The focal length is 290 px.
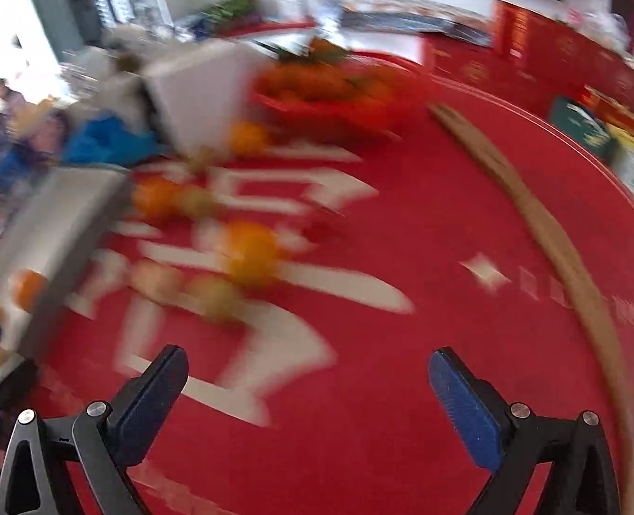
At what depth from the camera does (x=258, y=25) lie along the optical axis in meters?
1.303

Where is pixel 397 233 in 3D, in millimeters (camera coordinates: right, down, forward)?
(50, -15, 176)

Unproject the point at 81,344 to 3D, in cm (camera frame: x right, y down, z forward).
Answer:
(-16.7, 6.1, 14.8)

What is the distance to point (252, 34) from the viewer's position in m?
1.230

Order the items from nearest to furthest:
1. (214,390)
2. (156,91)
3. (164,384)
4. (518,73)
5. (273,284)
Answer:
(164,384) → (214,390) → (273,284) → (156,91) → (518,73)

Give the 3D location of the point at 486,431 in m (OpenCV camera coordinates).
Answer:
(0.048, 0.048, 0.060)

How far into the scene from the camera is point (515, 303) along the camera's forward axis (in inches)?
5.50

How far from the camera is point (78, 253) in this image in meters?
0.171

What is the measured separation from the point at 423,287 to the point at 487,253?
52 millimetres

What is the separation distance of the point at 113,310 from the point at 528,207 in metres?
0.304

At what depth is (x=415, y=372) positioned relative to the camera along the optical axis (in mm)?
127

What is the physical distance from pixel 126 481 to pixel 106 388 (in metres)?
0.133

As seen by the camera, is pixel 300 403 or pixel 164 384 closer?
pixel 164 384

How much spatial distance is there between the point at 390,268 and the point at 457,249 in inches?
1.84

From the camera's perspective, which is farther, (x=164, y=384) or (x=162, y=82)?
(x=162, y=82)

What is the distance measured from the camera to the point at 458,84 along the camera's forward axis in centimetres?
31.0

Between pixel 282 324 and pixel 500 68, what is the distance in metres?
1.352

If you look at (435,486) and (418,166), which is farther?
(418,166)

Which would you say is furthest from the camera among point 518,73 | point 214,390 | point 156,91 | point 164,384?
point 518,73

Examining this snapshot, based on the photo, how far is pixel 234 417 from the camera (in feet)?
0.402

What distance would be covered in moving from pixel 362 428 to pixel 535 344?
0.107 metres

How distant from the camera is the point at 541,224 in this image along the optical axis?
0.159 m

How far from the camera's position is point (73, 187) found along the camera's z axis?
0.845 feet
